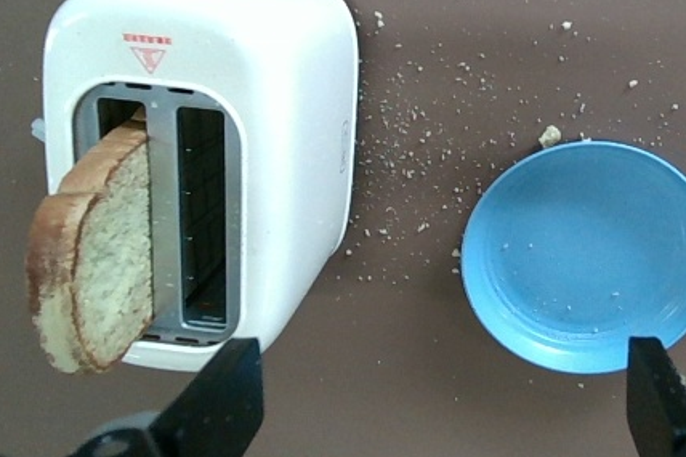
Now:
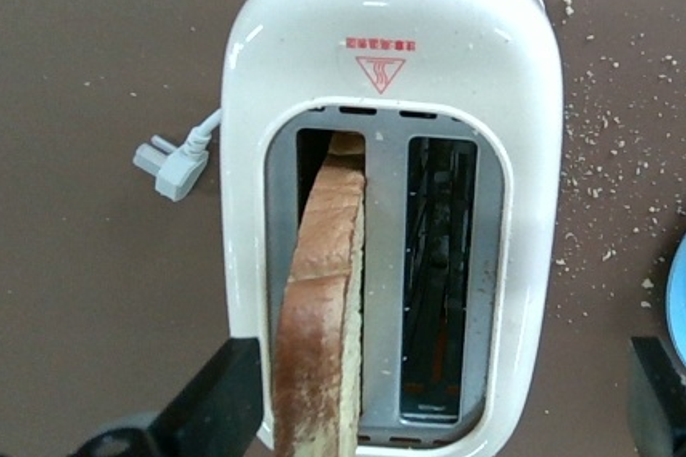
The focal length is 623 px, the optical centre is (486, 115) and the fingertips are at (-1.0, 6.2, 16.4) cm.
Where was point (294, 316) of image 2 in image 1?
[46, 213]
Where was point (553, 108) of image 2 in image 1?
[288, 91]
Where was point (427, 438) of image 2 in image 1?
[203, 339]
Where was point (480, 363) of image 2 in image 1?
[236, 280]
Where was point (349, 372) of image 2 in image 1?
[113, 269]
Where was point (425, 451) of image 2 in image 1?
[198, 348]
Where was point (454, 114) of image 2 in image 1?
[203, 91]
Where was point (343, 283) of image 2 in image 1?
[92, 197]
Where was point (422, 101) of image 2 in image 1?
[180, 81]
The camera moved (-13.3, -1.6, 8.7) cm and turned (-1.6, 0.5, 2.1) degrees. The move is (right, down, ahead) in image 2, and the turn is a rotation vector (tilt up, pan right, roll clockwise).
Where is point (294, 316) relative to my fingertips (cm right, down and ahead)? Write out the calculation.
Match in image 1: (46, 213)
Lens distortion: small
Corrected for the turn = (46, 213) rotated by (1.6, -0.5, -2.1) degrees = (43, 212)
Parallax in x = 43 - 294 = -251 px
Pixels from centre = 43 - 486 = -443 px
Depth = (focal length * move right - pixels from centre * move ahead) / parallax = (623 * (-13.3) - (-443) * 8.7) / (-251) = (-8285.9 - (-3854.1)) / (-251) = -4431.8 / (-251) = 17.7 cm
Right of the camera = (x - centre x) * depth / focal length = (294 - 486) * 17.7 / 623 = -5.5 cm
Down from the camera = (y - centre y) * depth / focal length = (316 - 115) * 17.7 / 623 = 5.7 cm
Offset = (right, down, depth) - fingertips = (-5.5, 5.7, 17.7) - (-1.0, 6.2, 16.4) = (-4.5, -0.5, 1.3) cm
Would closing now pinch that exact spot? maybe
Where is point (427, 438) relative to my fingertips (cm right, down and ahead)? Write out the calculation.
Match in image 1: (203, 339)
Lens distortion: small
Corrected for the turn = (203, 339) rotated by (1.6, -0.5, -2.1) degrees = (207, 331)
Parallax in x = 207 - 427 = -220 px
Pixels from centre = 207 - 486 = -279 px
Depth = (focal length * move right - pixels from centre * move ahead) / parallax = (623 * (-13.3) - (-279) * 8.7) / (-220) = (-8285.9 - (-2427.3)) / (-220) = -5858.6 / (-220) = 26.6 cm
Right of the camera = (x - centre x) * depth / focal length = (427 - 486) * 26.6 / 623 = -2.5 cm
Down from the camera = (y - centre y) * depth / focal length = (438 - 115) * 26.6 / 623 = 13.8 cm
Offset = (right, down, depth) - fingertips = (-2.5, 13.8, 26.6) - (-1.0, 6.2, 16.4) = (-1.5, 7.6, 10.2) cm
Would closing now pinch that exact spot? no
